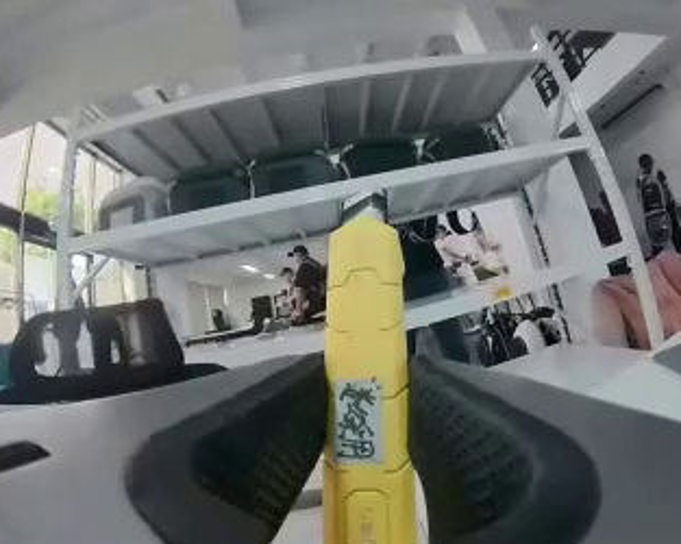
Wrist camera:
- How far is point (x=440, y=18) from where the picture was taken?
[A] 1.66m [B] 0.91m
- A
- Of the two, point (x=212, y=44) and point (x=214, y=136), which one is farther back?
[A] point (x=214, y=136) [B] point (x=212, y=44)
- B
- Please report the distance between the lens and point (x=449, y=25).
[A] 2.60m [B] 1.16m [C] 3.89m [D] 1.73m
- D
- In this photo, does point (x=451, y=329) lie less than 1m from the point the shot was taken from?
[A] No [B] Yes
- A
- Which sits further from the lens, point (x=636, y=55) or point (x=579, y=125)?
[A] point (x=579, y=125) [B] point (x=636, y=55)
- B
